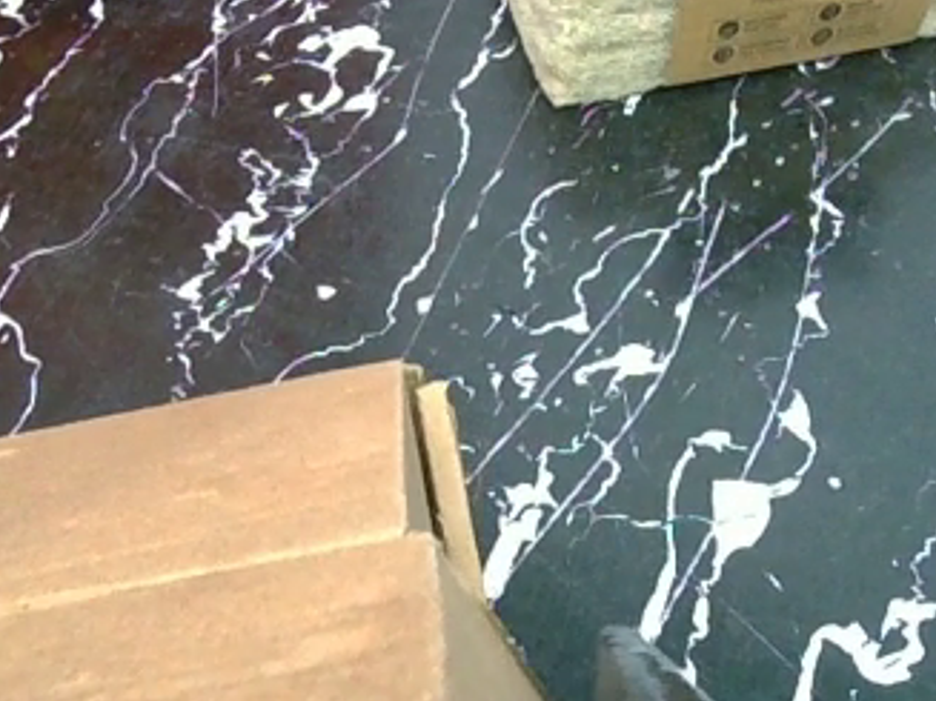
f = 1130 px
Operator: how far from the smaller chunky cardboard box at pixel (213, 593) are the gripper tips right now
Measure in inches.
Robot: 1.7
